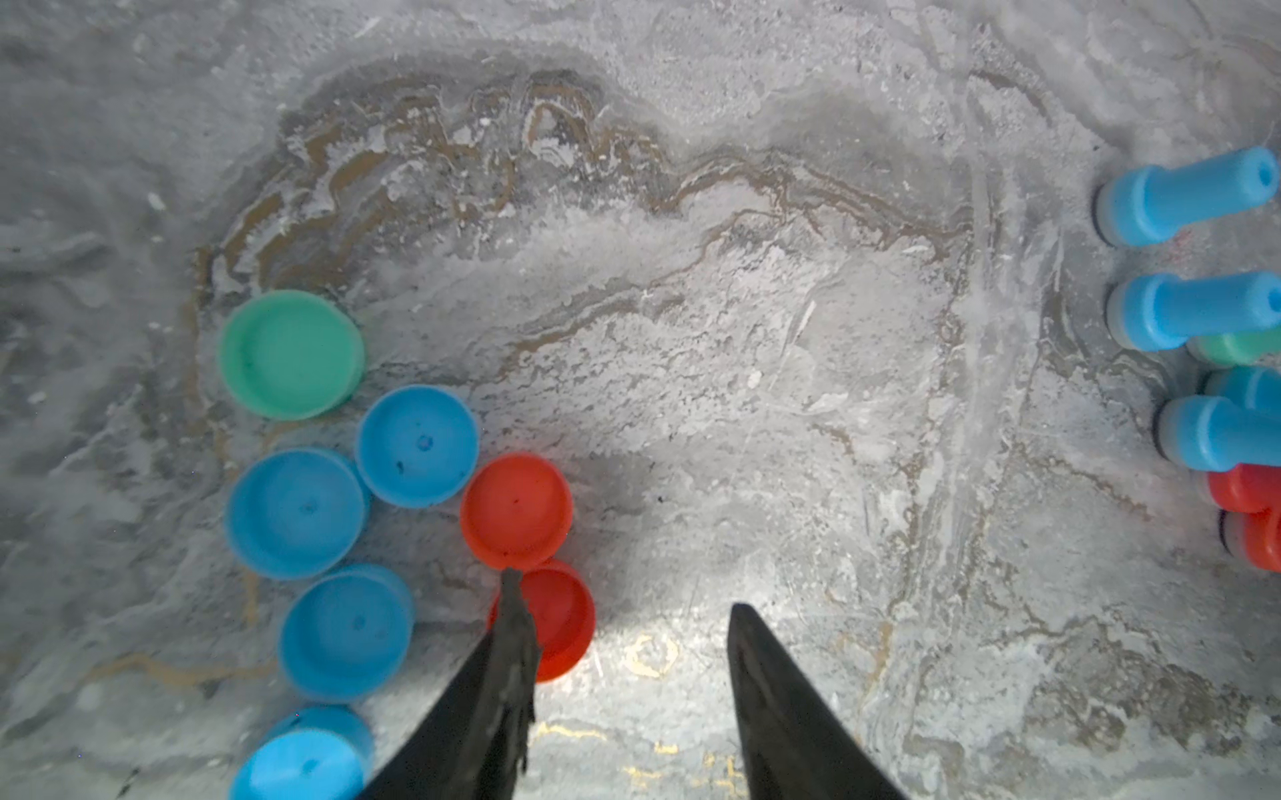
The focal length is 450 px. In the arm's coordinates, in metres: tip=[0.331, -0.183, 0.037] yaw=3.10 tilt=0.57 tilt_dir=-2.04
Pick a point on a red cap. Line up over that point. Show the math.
Red cap: pixel (566, 623)
Spot straight below the gripper: (605, 581)
Gap right in the picture ≈ -0.012 m
Gap up in the picture ≈ -0.007 m
Picture right, in the arm's axes = (cos(yaw), sin(yaw)) = (cos(3.10), sin(3.10)) = (-0.999, 0.042)
Picture up, in the arm's axes = (-sin(yaw), cos(yaw)) = (-0.042, -0.999)
Move = gap right · picture right + gap up · picture up = -0.012 · (-0.999, 0.042) + (-0.007) · (-0.042, -0.999) = (0.012, 0.006) m
Target = tip + move = (0.331, -0.183) + (0.012, 0.006) = (0.343, -0.177) m
Length of the move = √(0.012² + 0.006²) = 0.013 m
Lined up to begin with (within 0.02 m)? 0.013 < 0.02, so yes
